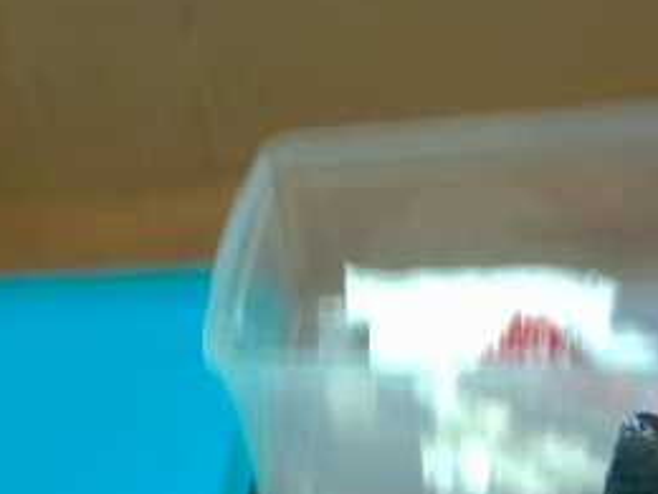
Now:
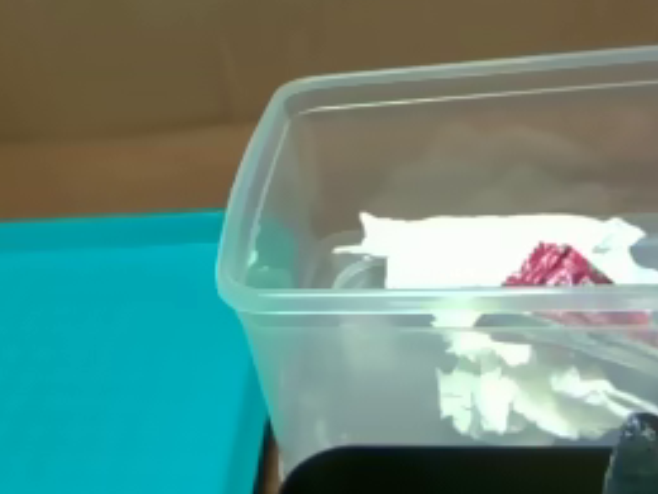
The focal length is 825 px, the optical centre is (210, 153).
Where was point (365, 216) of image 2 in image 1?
[349, 276]
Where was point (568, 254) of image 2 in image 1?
[544, 324]
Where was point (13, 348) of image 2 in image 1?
[0, 409]
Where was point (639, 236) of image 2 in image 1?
[615, 292]
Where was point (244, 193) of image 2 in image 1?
[230, 259]
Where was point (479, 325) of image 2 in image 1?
[460, 389]
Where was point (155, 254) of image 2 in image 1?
[142, 313]
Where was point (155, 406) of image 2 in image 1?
[142, 469]
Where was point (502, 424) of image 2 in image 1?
out of view
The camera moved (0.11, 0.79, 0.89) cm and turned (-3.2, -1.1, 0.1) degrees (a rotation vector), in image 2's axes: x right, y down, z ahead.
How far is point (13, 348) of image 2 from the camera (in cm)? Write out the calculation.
In image 1: (0, 409)
Lens distortion: small
Corrected for the turn = (0, 409) rotated by (3.2, 1.1, -0.1) degrees = (20, 359)
Shift in y = 359 - 348 = 11 px
Pixels from centre = 359 - 153 = 206 px
Depth = (focal length * move down - pixels from centre * move ahead) / shift = (825 * 0.79 - 206 * 0.89) / 11 = (651.75 - 183.34) / 11 = 468.41 / 11 = 42.6 cm
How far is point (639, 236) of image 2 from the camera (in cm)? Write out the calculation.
In image 1: (615, 292)
Lens distortion: small
Corrected for the turn = (615, 292) rotated by (3.2, 1.1, -0.1) degrees = (632, 245)
Shift in y = 245 - 236 = 9 px, too small to triangulate
Depth by eye ≈ 39.8 cm
